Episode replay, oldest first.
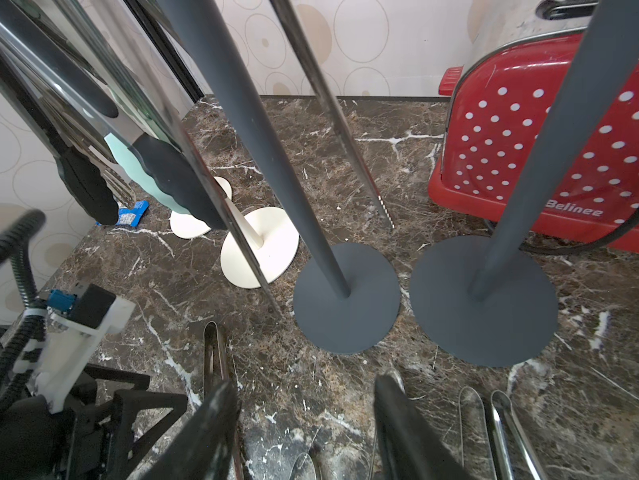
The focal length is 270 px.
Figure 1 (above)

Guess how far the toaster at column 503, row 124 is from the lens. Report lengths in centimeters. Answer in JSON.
{"answer_cm": 24.7}
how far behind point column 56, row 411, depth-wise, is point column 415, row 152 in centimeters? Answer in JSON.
{"answer_cm": 24.2}
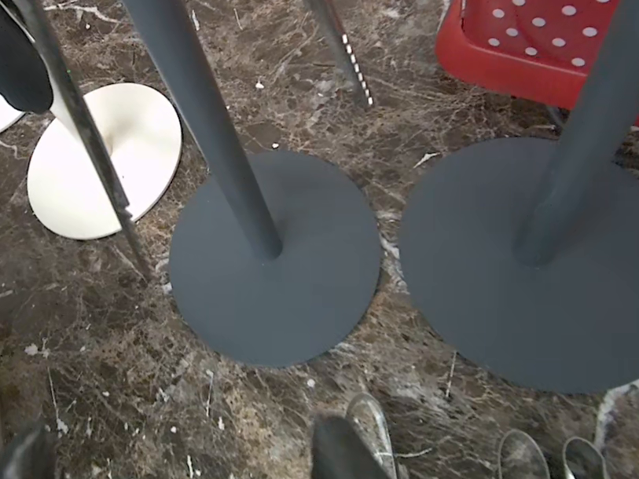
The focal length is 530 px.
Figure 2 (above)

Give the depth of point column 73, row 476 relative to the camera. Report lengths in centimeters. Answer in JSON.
{"answer_cm": 31.8}
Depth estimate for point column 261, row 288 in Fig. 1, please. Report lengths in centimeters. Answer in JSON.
{"answer_cm": 39.4}
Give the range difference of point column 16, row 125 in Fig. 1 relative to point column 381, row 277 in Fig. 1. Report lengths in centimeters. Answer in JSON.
{"answer_cm": 16.1}
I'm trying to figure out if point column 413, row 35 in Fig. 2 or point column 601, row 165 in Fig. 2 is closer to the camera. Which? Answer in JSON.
{"answer": "point column 601, row 165 in Fig. 2"}
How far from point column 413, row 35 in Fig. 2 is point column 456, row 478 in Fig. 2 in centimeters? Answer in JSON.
{"answer_cm": 27.5}
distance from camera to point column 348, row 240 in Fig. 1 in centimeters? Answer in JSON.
{"answer_cm": 39.2}
